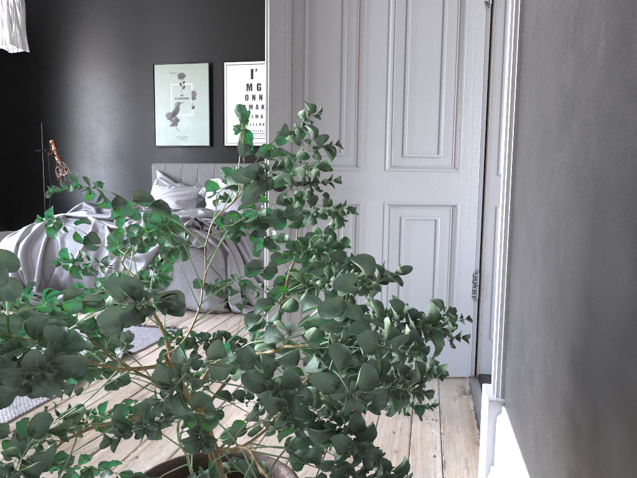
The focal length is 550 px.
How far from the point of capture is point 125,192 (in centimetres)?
757

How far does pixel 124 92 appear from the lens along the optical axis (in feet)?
24.4

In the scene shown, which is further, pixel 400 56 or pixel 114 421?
pixel 400 56

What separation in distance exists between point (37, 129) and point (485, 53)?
6.96 m

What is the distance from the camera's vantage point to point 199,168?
23.5ft

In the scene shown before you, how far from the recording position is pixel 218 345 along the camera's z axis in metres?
0.65

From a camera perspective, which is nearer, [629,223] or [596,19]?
[629,223]

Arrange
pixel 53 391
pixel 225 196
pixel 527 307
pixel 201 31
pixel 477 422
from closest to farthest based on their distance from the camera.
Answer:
pixel 53 391 < pixel 225 196 < pixel 527 307 < pixel 477 422 < pixel 201 31

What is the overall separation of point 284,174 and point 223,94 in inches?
259

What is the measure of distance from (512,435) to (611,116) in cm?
97

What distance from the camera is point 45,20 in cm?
755

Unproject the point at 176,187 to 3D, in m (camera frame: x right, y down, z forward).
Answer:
(-1.75, -0.77, 6.80)

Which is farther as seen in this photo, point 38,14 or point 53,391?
point 38,14

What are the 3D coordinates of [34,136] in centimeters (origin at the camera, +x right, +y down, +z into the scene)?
(-400, -160, 776)

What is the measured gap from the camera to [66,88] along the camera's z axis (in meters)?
7.59

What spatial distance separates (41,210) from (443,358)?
688cm

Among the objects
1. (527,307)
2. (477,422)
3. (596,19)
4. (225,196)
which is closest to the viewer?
(596,19)

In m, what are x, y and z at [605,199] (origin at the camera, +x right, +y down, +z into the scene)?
(0.40, -0.07, 0.77)

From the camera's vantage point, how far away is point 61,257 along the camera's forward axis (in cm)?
119

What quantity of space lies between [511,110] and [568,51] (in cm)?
58

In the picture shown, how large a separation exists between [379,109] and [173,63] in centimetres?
531

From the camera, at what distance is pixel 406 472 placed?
30.4 inches

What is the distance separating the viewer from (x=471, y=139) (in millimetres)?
2735
